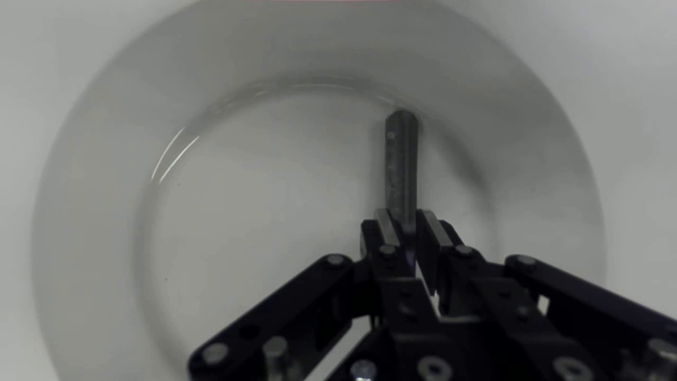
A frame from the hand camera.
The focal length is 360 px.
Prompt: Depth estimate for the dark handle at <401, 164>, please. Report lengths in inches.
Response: 6.8 inches

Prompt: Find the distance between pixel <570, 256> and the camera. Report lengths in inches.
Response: 6.8 inches

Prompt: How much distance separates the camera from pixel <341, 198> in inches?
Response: 7.1 inches

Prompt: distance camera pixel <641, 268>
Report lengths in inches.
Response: 7.3 inches

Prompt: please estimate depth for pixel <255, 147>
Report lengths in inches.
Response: 7.2 inches

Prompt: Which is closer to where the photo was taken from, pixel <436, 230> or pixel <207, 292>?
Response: pixel <436, 230>

